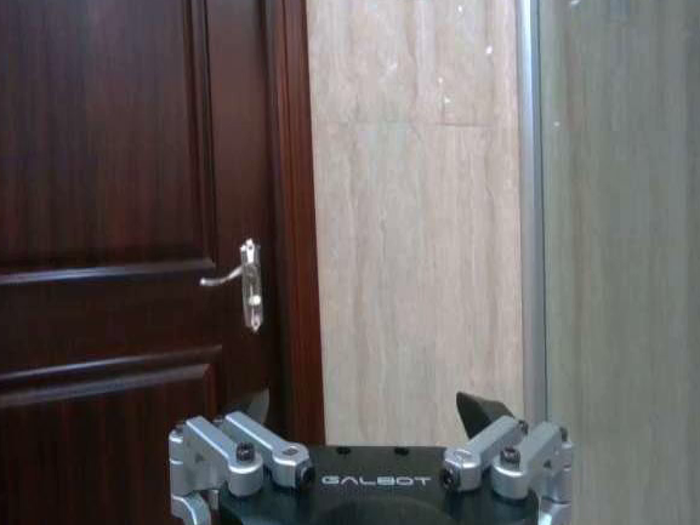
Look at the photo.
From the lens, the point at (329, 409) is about 0.85 metres away.
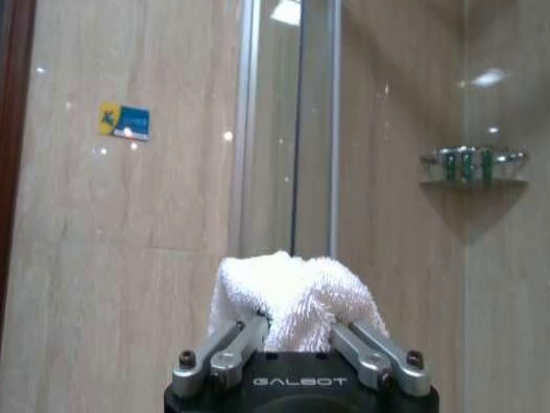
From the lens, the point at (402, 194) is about 1.15 metres away.
